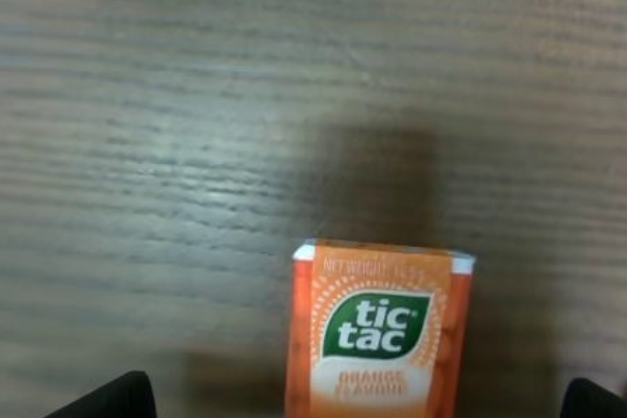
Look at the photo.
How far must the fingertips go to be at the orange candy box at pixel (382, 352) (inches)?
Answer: 0.9 in
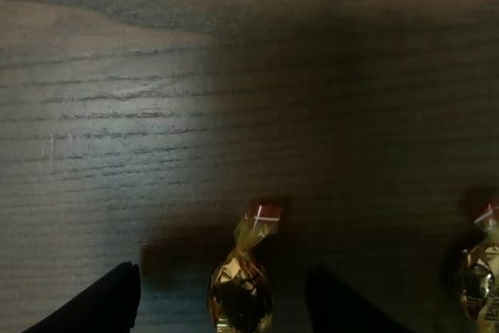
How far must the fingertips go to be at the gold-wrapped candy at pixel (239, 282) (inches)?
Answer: 0.4 in
